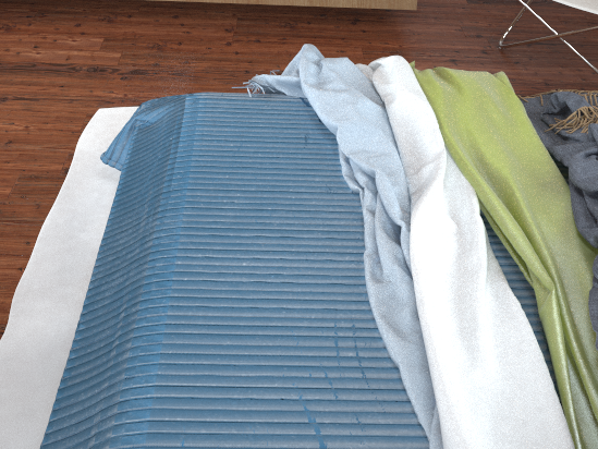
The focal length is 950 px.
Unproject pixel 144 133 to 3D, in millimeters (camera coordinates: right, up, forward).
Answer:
(-428, 249, 2642)

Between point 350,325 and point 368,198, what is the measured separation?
15.5 inches

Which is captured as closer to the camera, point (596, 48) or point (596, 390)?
point (596, 390)

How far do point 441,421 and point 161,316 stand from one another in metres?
0.59

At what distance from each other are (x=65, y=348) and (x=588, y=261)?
3.77 ft

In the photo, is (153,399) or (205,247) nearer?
(153,399)

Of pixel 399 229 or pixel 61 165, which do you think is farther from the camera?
pixel 61 165

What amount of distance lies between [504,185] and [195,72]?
1.64 m

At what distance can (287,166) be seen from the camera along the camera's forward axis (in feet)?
7.81

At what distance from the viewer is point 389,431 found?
1.68 metres

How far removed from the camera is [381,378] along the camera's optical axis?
1.79m

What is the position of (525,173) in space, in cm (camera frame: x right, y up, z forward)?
(53, 12, 226)

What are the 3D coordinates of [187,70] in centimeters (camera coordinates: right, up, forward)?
(-42, 57, 354)

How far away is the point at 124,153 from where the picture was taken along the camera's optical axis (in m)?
2.76

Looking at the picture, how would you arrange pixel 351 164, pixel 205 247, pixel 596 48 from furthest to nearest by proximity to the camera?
1. pixel 596 48
2. pixel 351 164
3. pixel 205 247

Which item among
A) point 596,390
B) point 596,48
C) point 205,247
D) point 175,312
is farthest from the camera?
point 596,48

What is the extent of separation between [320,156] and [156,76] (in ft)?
4.11

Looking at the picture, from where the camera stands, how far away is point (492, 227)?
6.96 feet

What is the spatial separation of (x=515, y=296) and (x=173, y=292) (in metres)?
0.67

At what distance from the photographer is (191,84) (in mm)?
3435

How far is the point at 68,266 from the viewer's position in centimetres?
250

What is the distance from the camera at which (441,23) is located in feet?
13.4

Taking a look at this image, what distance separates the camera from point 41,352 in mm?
2210
